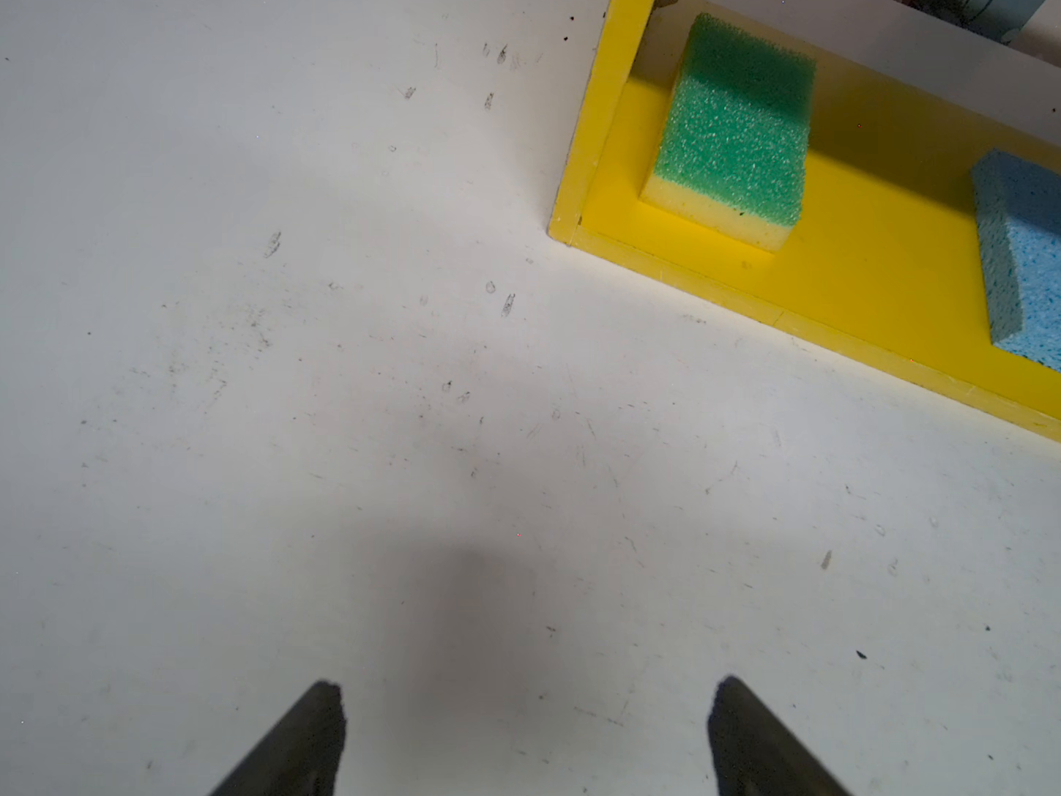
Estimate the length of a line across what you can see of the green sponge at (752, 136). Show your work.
Actual size ~ 6.6 cm
Edges: (669, 112), (805, 152)
Apparent size = sqrt((805 - 669)**2 + (152 - 112)**2) = 142 px
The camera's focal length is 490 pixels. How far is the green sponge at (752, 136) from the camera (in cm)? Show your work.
Depth = focal length * actual size / apparent size = 490 * 6.6 / 142 = 22.8 cm
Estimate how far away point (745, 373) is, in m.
0.218
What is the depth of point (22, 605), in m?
0.145
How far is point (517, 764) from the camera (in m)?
0.150
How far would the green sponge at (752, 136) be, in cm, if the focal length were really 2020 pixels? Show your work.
Depth = focal length * actual size / apparent size = 2020 * 6.6 / 142 = 93.9 cm
